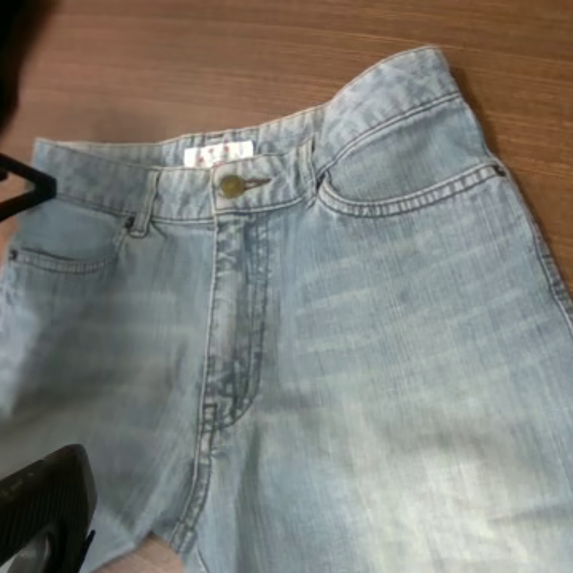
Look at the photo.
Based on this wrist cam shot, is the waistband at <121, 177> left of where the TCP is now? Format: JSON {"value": true}
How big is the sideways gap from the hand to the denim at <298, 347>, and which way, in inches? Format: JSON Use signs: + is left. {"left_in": 1.4}
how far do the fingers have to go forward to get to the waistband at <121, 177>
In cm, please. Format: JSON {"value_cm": 32.2}
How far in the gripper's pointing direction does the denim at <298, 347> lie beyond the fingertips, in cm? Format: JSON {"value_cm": 20.8}
